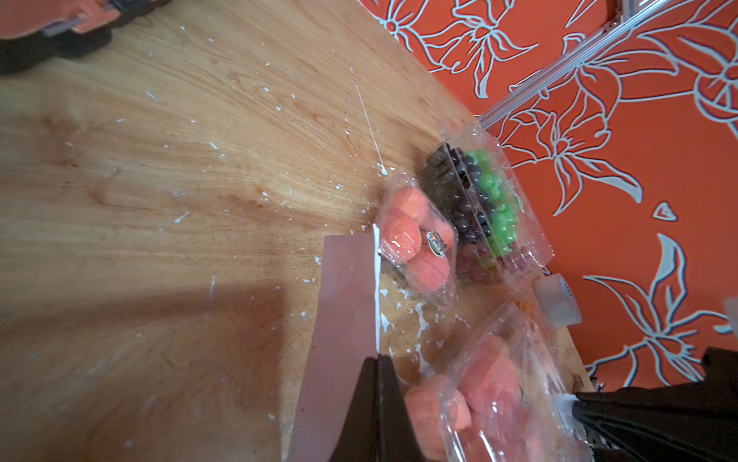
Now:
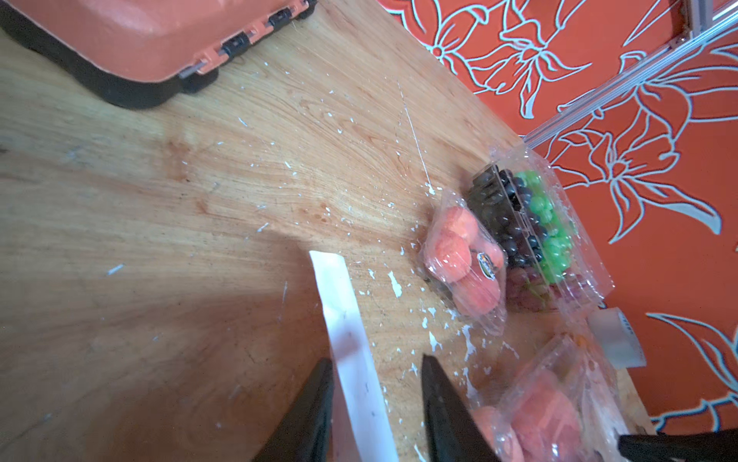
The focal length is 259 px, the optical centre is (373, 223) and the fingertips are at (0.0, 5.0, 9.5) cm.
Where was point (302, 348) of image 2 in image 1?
[236, 346]
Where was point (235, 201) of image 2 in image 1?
[144, 189]
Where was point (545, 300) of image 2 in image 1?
[493, 272]
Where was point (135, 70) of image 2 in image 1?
out of view
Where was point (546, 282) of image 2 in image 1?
[493, 256]
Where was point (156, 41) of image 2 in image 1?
out of view
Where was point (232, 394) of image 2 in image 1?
[145, 407]
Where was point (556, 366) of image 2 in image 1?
[502, 331]
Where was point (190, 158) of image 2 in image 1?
[77, 138]
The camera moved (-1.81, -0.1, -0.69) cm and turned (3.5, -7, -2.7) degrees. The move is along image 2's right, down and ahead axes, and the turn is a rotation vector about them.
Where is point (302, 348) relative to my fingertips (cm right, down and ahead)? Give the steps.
Match in image 1: (236, 346)
Lens distortion: small
With the camera's turn undone = (236, 346) rotated by (-3.5, 7, 2.7) degrees = (265, 353)
Parallax in x = 265 - 302 = -37 px
Pixels from centre = 265 - 373 = -108 px
Depth = (focal length × move right - pixels from centre × move ahead) / parallax = (259 × (-1.81) - (-108) × (-0.69)) / (-37) = (-468.79 - 74.52) / (-37) = -543.31 / (-37) = 14.7 cm
Right of the camera ≈ -4.0 cm
Down from the camera ≈ 6.7 cm
Offset = (right, down, depth) - fingertips = (-4.0, 6.7, 14.7) - (0.0, 5.0, 9.5) = (-4.0, 1.7, 5.2) cm
Between the fingers? no
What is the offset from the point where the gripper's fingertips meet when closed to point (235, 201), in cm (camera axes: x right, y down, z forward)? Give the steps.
Match in image 1: (144, 189)
Lens distortion: small
With the camera's turn undone = (144, 189) rotated by (-3.5, 7, 2.7) degrees = (198, 198)
Parallax in x = 198 - 235 = -37 px
Pixels from centre = 198 - 373 = -175 px
Depth = (focal length × move right - pixels from centre × move ahead) / parallax = (259 × (-1.81) - (-175) × (-0.69)) / (-37) = (-468.79 - 120.75) / (-37) = -589.54 / (-37) = 15.9 cm
Right of the camera ≈ -8.5 cm
Down from the camera ≈ -1.2 cm
Offset = (right, down, depth) - fingertips = (-8.5, -1.2, 15.9) - (0.0, 5.0, 9.5) = (-8.5, -6.2, 6.4) cm
Between the fingers? no
